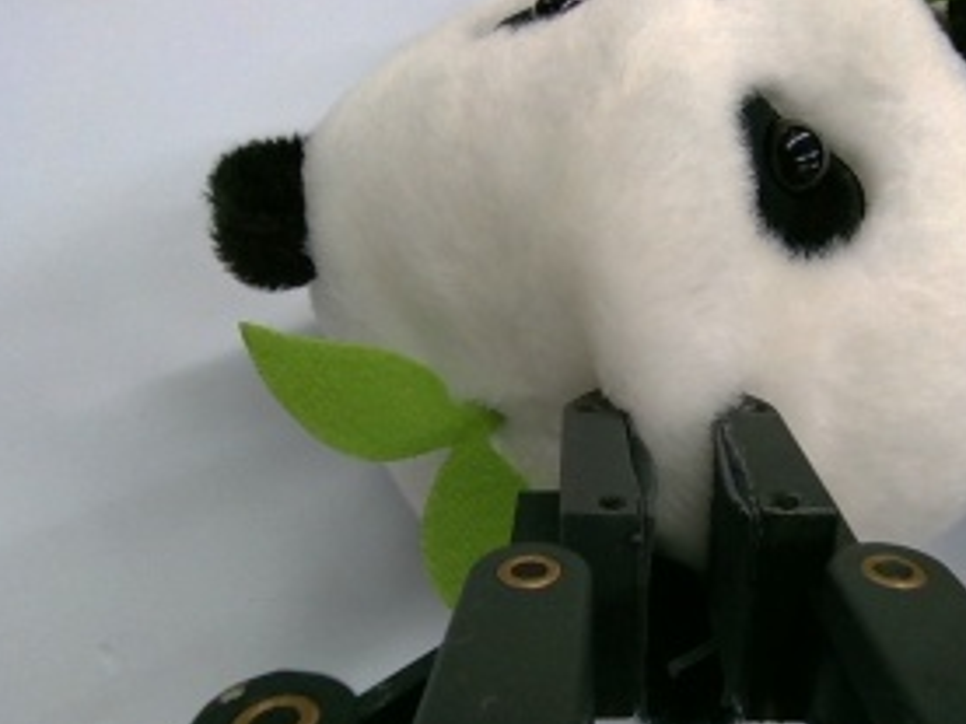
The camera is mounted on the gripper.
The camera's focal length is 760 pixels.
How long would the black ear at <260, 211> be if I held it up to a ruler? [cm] 2.6 cm
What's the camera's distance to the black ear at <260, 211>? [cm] 12.4 cm
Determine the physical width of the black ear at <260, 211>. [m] 0.015 m
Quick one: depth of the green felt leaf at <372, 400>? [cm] 12.5 cm
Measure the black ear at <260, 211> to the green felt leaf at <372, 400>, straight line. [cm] 3.6 cm
